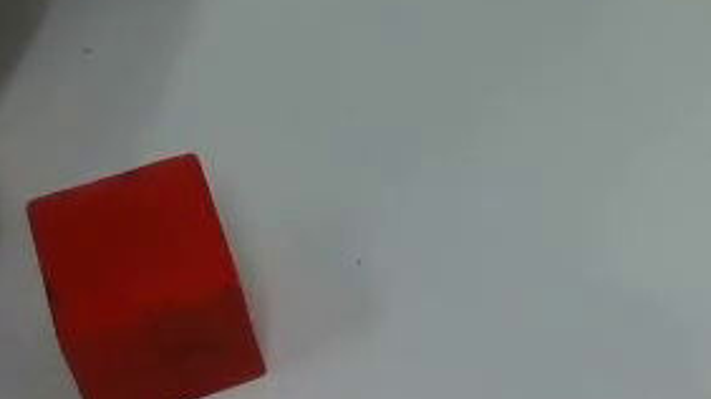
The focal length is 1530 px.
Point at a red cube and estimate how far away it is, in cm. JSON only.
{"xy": [144, 289], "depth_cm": 40.1}
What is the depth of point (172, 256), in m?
0.41
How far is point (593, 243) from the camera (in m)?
0.47
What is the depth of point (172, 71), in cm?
51.6
